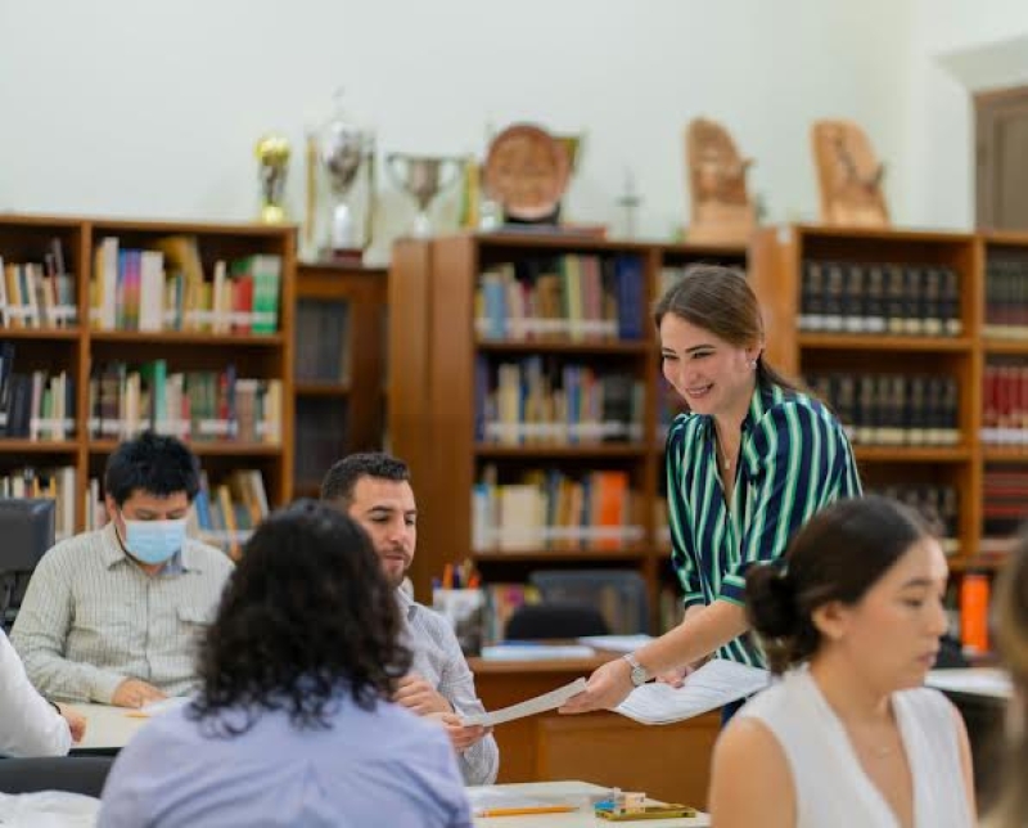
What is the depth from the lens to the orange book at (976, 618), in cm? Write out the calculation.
Opposite edges: (975, 573), (973, 654)
Actual span across the view ≈ 31.7 cm
Apparent span = √((975 − 973)² + (654 − 573)²) = 81 px
Focal length ≈ 1950 px
Distance from the camera = focal length × actual span / apparent span = 1950 × 31.7 / 81 = 763.1 cm
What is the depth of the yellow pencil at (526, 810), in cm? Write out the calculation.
Opposite edges: (475, 813), (578, 808)
Actual span across the view ≈ 18.5 cm
Apparent span = √((578 − 475)² + (813 − 808)²) = 103 px
Distance from the camera = focal length × actual span / apparent span = 1950 × 18.5 / 103 = 350.2 cm
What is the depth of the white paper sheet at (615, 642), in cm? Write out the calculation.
Opposite edges: (578, 641), (652, 639)
Actual span across the view ≈ 23.9 cm
Apparent span = √((652 − 578)² + (641 − 639)²) = 74 px
Distance from the camera = focal length × actual span / apparent span = 1950 × 23.9 / 74 = 629.8 cm
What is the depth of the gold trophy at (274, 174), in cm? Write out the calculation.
Opposite edges: (272, 136), (272, 223)
Actual span across the view ≈ 38.0 cm
Apparent span = 223 − 136 = 87 px
Distance from the camera = focal length × actual span / apparent span = 1950 × 38.0 / 87 = 851.7 cm
